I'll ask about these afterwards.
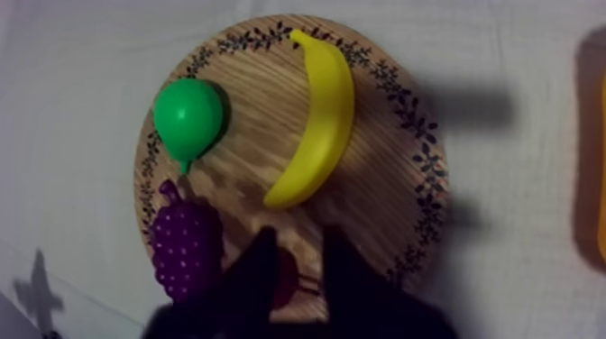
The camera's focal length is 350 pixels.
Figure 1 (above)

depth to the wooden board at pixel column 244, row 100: 31.1 centimeters
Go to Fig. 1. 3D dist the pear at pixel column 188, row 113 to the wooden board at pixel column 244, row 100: 5.9 centimeters
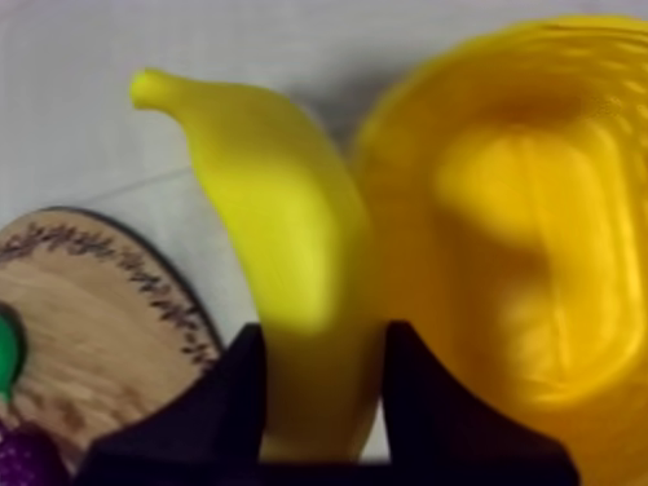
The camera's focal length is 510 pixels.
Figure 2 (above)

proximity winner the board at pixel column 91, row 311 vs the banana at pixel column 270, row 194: The banana
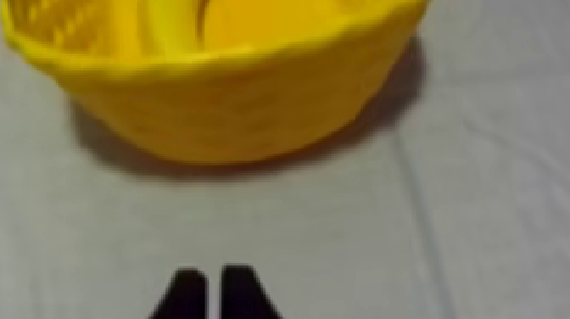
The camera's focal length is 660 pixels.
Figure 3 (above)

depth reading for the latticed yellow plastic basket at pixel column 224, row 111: 25.1 centimeters
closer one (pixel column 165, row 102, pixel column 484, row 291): Pixel column 165, row 102
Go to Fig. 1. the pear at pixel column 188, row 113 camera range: 26.9 centimeters
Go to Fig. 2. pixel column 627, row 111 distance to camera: 23.7 centimeters
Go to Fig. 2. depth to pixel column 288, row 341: 12.4 centimeters
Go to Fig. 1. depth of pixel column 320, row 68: 25.1 centimeters
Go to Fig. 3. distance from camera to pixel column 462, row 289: 28.9 centimeters
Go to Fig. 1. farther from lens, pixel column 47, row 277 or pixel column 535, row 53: Pixel column 47, row 277
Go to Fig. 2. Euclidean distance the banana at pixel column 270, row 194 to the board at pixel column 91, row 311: 28.3 centimeters
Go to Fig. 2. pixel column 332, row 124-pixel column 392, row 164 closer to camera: Pixel column 392, row 164
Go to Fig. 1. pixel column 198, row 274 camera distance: 28.0 centimeters
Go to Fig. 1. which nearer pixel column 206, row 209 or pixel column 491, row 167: Pixel column 491, row 167
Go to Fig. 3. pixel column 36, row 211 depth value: 30.4 centimeters
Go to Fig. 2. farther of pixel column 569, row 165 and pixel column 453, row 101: Pixel column 569, row 165
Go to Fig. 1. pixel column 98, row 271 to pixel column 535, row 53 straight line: 53.8 centimeters
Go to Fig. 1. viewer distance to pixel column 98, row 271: 38.1 centimeters
